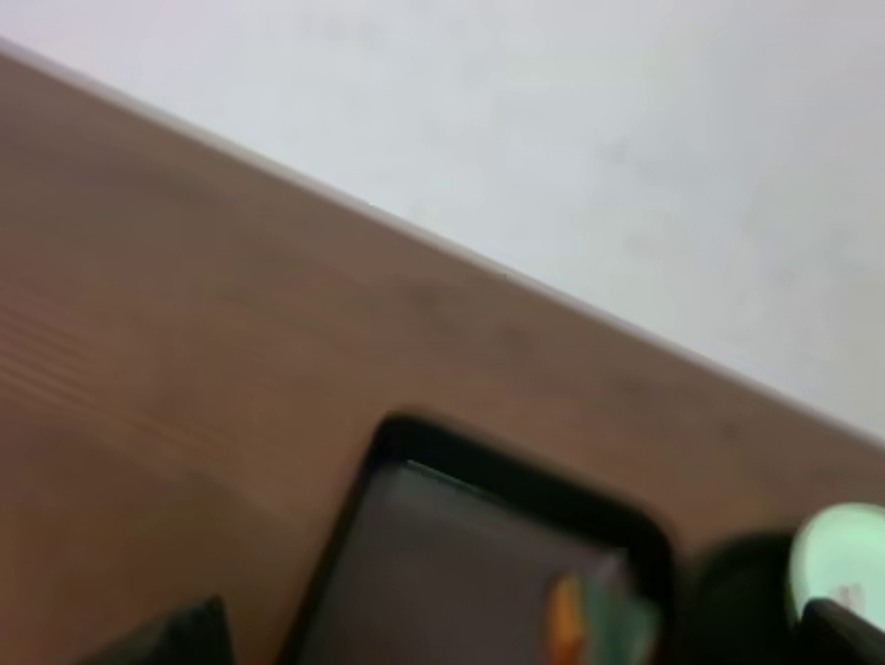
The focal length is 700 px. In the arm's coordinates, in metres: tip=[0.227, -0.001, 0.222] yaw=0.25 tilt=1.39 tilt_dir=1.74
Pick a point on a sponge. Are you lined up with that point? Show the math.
Sponge: pixel (571, 663)
Spot straight below the gripper: below the image
Error right in the image ≈ 0.124 m
Error up in the image ≈ 0.134 m
Image right, in the arm's axes = (cos(yaw), sin(yaw)) = (cos(0.25), sin(0.25)) = (0.969, 0.247)
Image up, in the arm's axes = (-sin(yaw), cos(yaw)) = (-0.247, 0.969)
Move = error right × image right + error up × image up = 0.124 × (0.969, 0.247) + 0.134 × (-0.247, 0.969) = (0.087, 0.160) m
Target = tip + move = (0.227, -0.001) + (0.087, 0.160) = (0.314, 0.159) m
Distance to move = √(0.087² + 0.160²) = 0.182 m
Lined up (within 0.02 m)? 0.182 ≥ 0.02, so no
